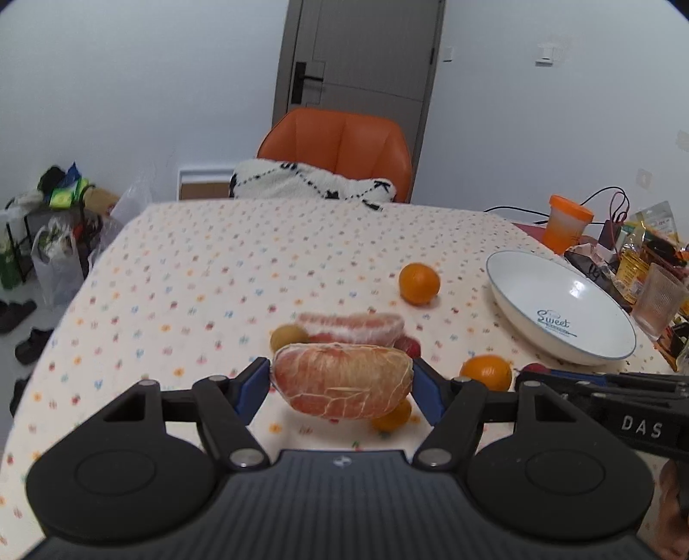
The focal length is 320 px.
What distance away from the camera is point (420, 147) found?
1.767 m

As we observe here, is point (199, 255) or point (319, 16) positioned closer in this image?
point (199, 255)

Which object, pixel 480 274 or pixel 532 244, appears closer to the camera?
pixel 480 274

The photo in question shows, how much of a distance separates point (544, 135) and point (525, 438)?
128.7 cm

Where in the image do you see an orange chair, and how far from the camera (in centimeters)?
(340, 147), 95.3 centimeters

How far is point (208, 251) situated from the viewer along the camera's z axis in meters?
0.341

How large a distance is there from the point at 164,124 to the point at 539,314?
68.20 inches

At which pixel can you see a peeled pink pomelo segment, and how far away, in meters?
(342, 381), 0.135 meters

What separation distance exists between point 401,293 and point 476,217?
38.5 cm

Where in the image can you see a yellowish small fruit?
[287, 337]

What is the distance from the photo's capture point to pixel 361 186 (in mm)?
881

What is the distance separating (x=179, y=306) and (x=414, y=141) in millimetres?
1832

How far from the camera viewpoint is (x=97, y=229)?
4.485 ft

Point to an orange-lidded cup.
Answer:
(566, 224)

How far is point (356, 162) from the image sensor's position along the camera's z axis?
949 mm

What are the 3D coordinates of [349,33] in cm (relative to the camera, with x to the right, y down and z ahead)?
(3.7, -133.2, 129.2)

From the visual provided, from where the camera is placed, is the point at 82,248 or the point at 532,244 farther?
the point at 82,248

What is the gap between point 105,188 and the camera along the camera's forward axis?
1.345 meters

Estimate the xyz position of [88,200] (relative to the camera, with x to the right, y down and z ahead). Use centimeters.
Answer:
(-126.9, -43.4, 118.4)

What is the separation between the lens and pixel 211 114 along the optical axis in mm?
1363

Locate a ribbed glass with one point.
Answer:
[659, 302]

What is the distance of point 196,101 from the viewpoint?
1.296 metres
